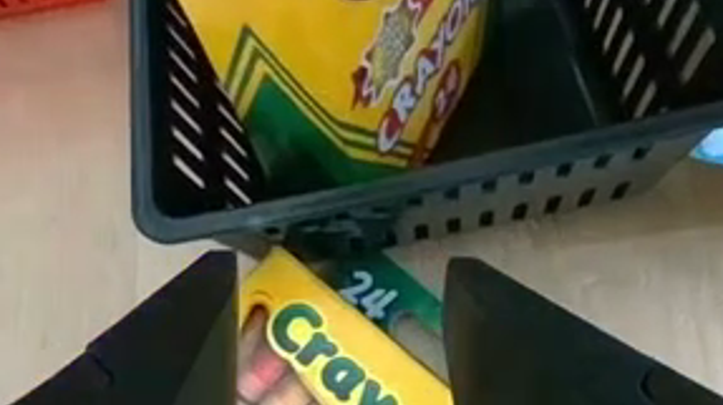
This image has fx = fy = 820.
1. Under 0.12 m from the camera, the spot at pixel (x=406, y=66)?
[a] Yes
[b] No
[b] No
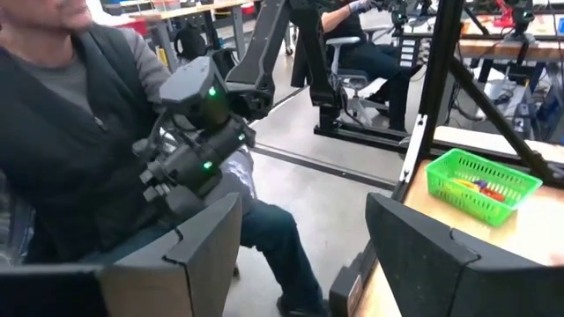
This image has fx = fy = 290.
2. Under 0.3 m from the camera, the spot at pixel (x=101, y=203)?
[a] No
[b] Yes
[a] No
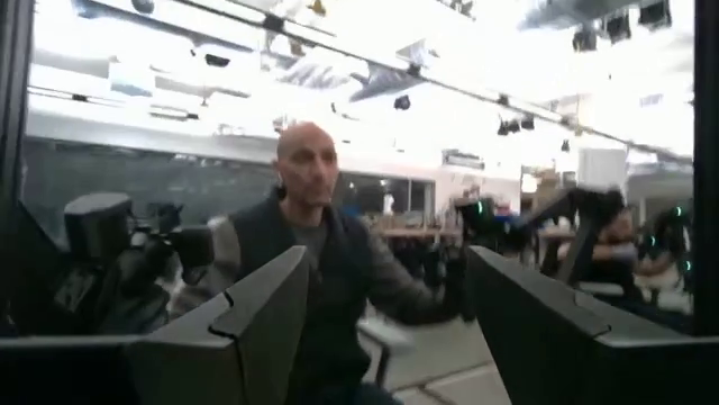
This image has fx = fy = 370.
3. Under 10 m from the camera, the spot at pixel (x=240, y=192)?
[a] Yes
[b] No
[a] Yes
